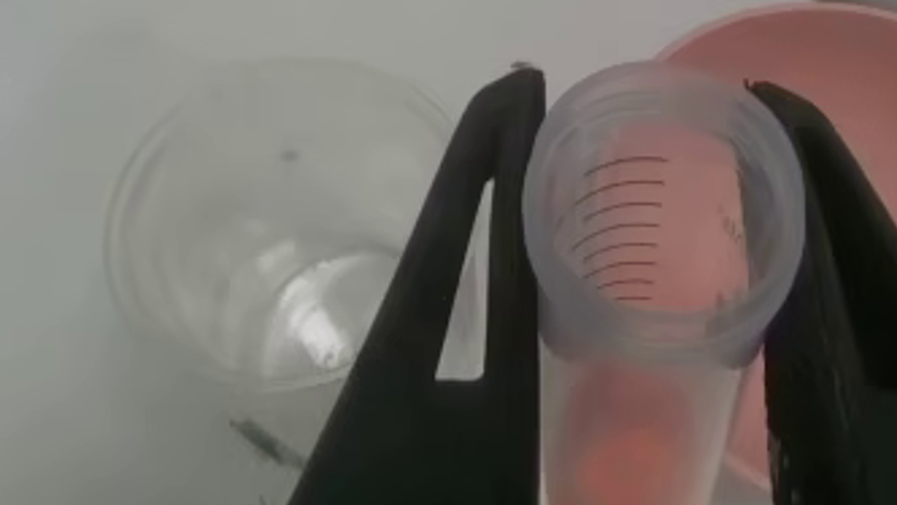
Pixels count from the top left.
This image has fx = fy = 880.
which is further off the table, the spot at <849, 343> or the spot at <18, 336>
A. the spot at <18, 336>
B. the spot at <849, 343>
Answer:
B.
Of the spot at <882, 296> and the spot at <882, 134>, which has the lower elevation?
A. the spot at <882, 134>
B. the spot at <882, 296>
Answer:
A.
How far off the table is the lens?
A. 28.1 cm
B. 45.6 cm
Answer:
A.
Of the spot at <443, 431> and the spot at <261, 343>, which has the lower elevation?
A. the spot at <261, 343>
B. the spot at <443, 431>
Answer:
A.
